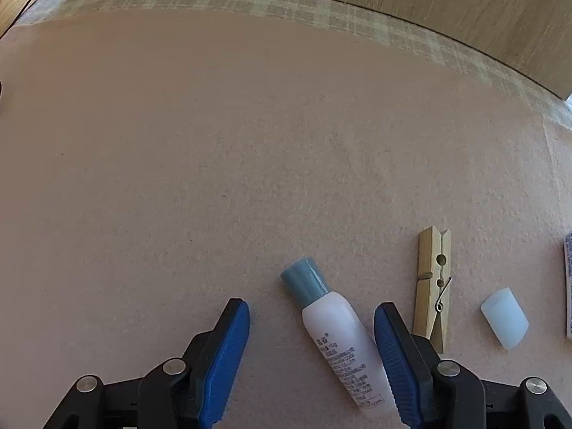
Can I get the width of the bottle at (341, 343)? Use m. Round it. 0.02
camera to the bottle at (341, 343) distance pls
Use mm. 110
